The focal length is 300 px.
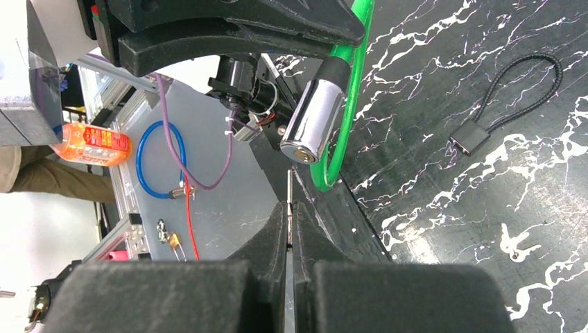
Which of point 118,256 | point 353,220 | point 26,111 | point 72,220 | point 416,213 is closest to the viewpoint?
point 26,111

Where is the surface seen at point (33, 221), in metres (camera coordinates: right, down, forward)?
(-1.722, 0.343, 1.962)

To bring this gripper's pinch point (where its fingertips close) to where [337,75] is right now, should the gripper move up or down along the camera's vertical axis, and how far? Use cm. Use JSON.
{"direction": "up", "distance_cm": 6.6}

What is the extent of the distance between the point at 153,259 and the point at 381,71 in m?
0.637

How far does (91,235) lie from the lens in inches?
88.10

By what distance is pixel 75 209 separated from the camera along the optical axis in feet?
7.338

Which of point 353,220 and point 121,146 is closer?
point 353,220

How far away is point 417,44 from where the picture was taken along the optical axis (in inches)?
17.06

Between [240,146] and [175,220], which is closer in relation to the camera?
[240,146]

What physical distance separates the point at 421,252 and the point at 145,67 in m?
0.381

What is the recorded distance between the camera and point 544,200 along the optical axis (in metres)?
0.333

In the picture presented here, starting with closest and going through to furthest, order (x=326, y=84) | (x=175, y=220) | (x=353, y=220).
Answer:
1. (x=326, y=84)
2. (x=353, y=220)
3. (x=175, y=220)

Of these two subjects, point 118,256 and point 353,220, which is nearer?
point 353,220

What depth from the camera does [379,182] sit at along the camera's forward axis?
17.19 inches

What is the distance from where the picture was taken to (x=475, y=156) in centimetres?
37.5

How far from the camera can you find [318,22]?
150mm

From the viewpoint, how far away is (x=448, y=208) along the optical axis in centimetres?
38.4

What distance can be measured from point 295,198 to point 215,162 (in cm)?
21.3

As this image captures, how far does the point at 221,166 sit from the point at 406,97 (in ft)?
1.232

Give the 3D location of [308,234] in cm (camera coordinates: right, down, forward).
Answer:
(0.5, 2.1, 10.0)

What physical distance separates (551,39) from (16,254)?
2538 mm

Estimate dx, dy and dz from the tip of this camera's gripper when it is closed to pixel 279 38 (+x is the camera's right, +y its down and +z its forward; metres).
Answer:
(0.000, -0.087, 0.010)

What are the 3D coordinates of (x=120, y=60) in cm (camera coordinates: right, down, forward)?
(-8.1, -5.1, 13.9)

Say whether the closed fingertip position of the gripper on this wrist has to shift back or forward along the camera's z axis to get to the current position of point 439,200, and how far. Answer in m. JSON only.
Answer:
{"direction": "forward", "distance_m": 0.242}

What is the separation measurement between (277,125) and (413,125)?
23.8cm

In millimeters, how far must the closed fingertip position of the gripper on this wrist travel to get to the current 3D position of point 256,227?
413

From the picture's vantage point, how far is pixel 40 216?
2015mm
